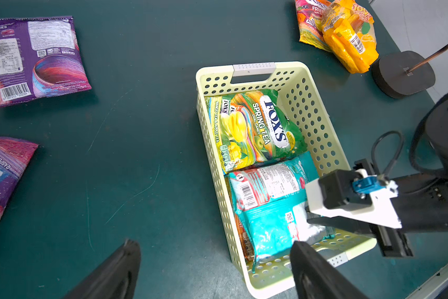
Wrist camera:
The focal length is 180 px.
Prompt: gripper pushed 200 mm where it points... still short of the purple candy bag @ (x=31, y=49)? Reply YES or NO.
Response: YES

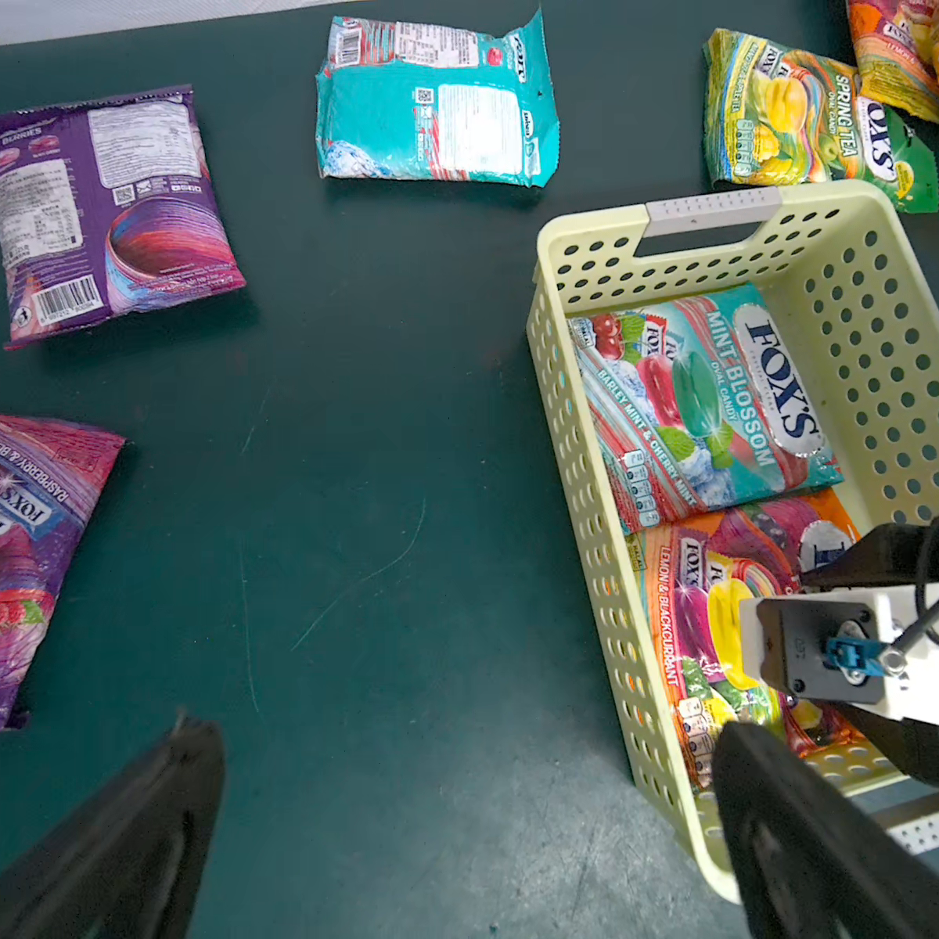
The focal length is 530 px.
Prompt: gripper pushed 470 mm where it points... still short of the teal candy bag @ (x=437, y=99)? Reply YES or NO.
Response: NO

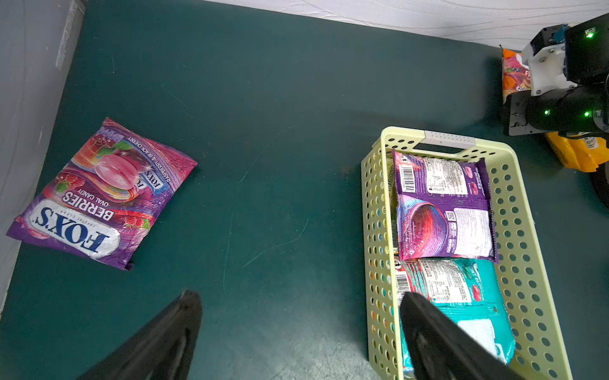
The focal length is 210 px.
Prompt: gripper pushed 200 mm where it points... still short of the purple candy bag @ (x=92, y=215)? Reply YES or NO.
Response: NO

